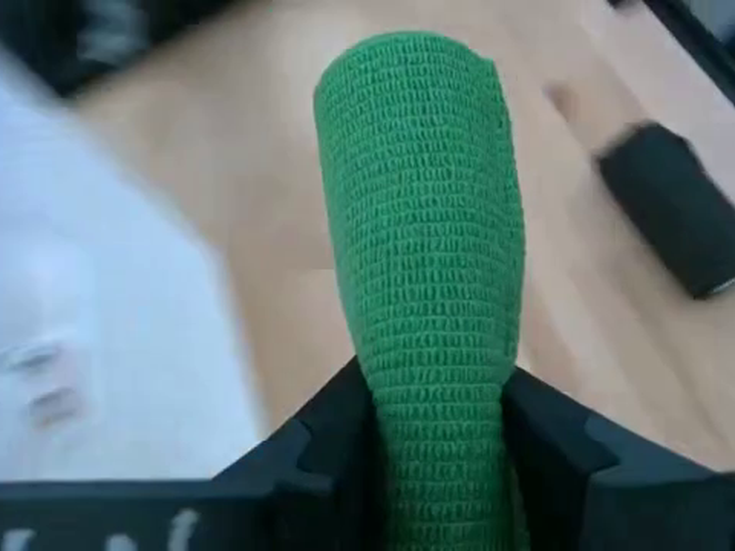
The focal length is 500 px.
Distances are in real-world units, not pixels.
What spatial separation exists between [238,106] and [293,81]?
0.056 meters

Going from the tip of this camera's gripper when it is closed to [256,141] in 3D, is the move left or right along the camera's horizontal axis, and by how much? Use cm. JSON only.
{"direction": "left", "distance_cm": 10.8}

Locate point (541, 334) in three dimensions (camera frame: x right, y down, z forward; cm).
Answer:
(10.5, 3.6, 29.8)

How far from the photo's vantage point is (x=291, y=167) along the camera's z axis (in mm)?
412

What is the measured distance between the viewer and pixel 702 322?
27.1 centimetres

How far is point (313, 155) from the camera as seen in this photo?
0.410m

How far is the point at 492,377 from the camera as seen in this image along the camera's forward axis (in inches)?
3.39

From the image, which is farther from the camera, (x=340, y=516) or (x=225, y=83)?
(x=225, y=83)

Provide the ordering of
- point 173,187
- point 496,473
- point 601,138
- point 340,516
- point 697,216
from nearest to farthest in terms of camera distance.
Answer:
1. point 340,516
2. point 496,473
3. point 697,216
4. point 601,138
5. point 173,187

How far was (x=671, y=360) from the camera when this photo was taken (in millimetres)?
270

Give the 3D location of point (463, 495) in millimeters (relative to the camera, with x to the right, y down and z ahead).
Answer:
(15, 35, 79)

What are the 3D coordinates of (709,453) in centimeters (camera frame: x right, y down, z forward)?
(17.7, 9.3, 25.1)

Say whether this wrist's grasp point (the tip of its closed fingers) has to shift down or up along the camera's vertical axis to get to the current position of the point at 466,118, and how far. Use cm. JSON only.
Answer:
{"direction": "up", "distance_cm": 5.0}

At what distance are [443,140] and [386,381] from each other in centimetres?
4.5

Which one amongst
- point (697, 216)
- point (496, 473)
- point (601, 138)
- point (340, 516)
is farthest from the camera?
point (601, 138)

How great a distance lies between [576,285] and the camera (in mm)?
301

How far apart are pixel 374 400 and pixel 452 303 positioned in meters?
0.021

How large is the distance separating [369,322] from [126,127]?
0.502 meters

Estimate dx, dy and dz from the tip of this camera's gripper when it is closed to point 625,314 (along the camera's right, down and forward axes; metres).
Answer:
(0.139, 0.003, 0.177)

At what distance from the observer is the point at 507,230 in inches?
3.72

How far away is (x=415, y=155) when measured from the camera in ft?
0.294

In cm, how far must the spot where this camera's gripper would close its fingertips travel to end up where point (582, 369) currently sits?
21.1

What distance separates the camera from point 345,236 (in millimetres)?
95

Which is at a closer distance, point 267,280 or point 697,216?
point 697,216

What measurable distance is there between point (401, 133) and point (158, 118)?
468 millimetres

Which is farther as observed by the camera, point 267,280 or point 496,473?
point 267,280

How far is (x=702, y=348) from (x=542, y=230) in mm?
112
